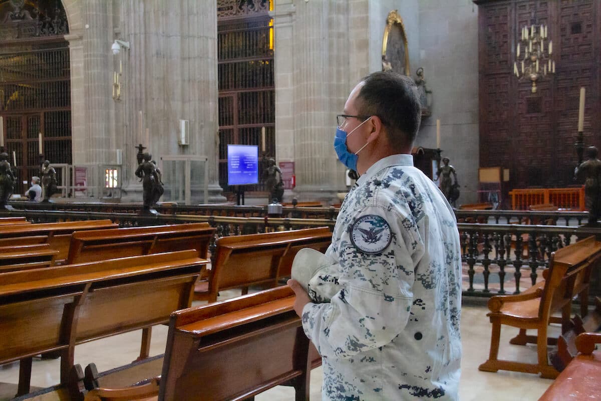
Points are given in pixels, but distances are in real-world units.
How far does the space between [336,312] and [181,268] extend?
206 cm

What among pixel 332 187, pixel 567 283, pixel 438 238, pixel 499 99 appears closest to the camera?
pixel 438 238

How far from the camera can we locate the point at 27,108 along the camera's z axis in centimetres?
2141

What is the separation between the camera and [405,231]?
148 centimetres

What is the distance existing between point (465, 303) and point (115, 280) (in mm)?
4477

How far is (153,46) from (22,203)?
14.2 ft

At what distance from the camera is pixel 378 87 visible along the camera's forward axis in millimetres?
1642

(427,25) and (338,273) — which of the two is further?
(427,25)

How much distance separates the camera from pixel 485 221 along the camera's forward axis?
32.1ft

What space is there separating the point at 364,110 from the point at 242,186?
11538mm

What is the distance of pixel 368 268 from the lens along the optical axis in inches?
56.8

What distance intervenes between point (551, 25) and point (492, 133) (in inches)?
138

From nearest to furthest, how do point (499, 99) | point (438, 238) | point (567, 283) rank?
point (438, 238)
point (567, 283)
point (499, 99)

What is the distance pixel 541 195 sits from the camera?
1589cm

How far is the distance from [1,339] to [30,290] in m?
0.29

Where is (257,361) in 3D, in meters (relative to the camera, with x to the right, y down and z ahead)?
(-0.18, 0.67, 2.39)

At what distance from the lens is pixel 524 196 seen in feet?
53.7

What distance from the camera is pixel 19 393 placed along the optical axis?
3.35 m

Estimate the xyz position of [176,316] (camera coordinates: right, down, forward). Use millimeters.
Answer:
(-412, 383, 1912)

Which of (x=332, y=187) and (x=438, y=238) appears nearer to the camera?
(x=438, y=238)

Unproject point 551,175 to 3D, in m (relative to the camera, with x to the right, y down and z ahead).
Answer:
(7.39, -0.73, 16.97)

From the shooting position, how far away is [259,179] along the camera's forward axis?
18797 millimetres

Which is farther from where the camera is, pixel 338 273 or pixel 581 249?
pixel 581 249
